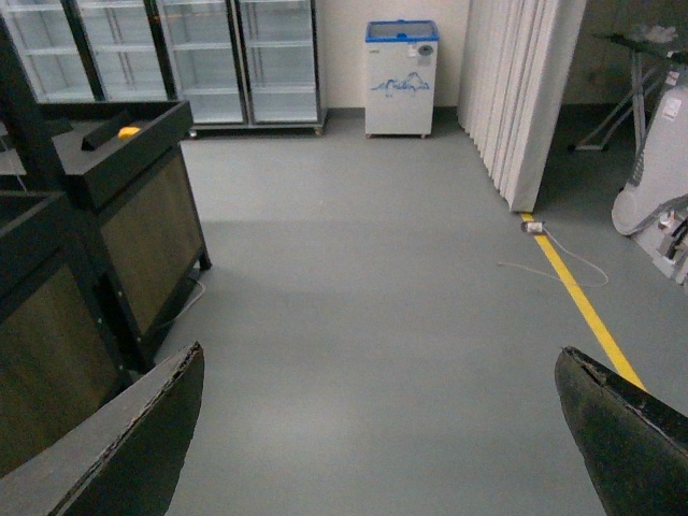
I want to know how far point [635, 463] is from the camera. Approximately 3.0 inches.
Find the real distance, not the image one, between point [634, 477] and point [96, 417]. Approximately 3.7 inches.
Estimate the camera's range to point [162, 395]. Approximately 3.1 inches.
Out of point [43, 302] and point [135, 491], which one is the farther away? Point [43, 302].
